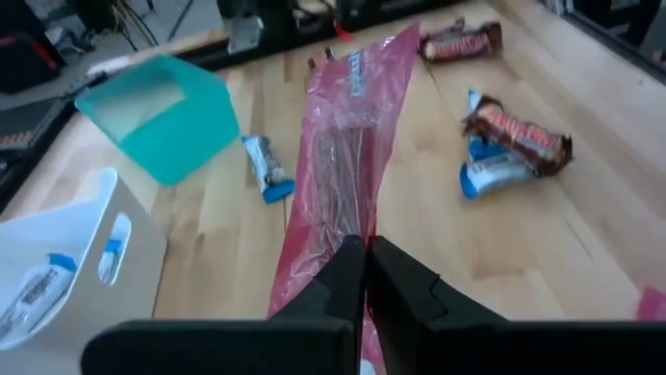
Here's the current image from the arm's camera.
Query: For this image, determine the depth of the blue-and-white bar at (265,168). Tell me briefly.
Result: The camera is 0.328 metres from the blue-and-white bar at (265,168).
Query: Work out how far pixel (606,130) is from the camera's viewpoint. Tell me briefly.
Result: The depth is 0.287 metres.
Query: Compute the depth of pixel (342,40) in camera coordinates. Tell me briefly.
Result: Around 0.512 metres.
